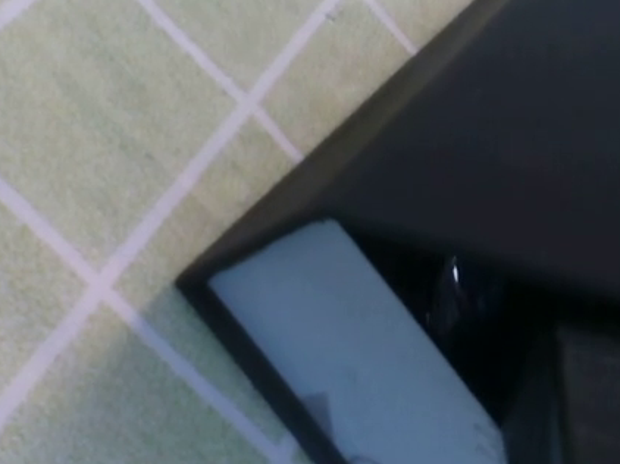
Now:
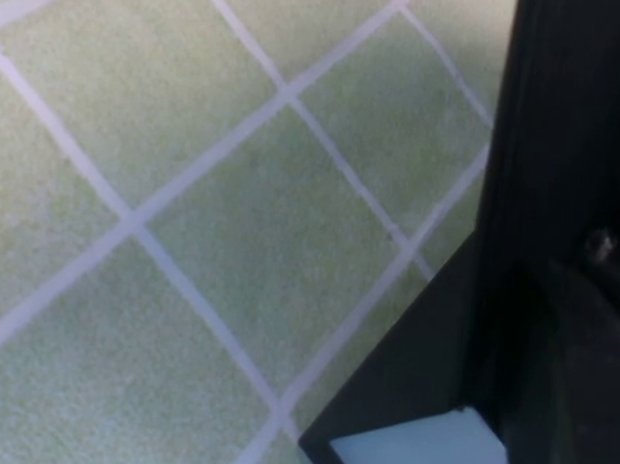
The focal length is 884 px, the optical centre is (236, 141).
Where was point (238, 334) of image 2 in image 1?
[43, 208]
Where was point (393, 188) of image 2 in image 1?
[224, 41]
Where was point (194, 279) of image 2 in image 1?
out of view
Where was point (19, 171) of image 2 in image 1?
out of view
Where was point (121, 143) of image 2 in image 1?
out of view
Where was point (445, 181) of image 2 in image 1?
[286, 30]
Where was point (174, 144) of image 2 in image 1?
out of view
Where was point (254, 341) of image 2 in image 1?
[63, 214]
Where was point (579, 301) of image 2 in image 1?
on the gripper
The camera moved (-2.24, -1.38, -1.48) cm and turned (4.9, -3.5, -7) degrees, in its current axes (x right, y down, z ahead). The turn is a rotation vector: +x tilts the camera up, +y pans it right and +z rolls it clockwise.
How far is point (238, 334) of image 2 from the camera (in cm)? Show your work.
Match in image 1: (43, 208)
Lens distortion: small
Corrected for the turn = (43, 208) rotated by (-4.9, 3.5, 7) degrees = (86, 263)
Disparity in x = 86 - 238 = -152 px
Pixels from centre = 86 - 236 = -150 px
Depth = (focal length * move right - pixels from centre * move ahead) / disparity = (884 * (-2.24) - (-150) * (-1.48)) / (-152) = (-1980.16 - 222) / (-152) = -2202.16 / (-152) = 14.5 cm
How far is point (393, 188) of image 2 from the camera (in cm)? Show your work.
Match in image 1: (224, 41)
Lens distortion: small
Corrected for the turn = (224, 41) rotated by (-4.9, 3.5, 7) degrees = (285, 119)
Disparity in x = 285 - 393 = -108 px
Pixels from centre = 285 - 236 = 49 px
Depth = (focal length * move right - pixels from centre * move ahead) / disparity = (884 * (-2.24) - 49 * (-1.48)) / (-108) = (-1980.16 - (-72.52)) / (-108) = -1907.64 / (-108) = 17.7 cm
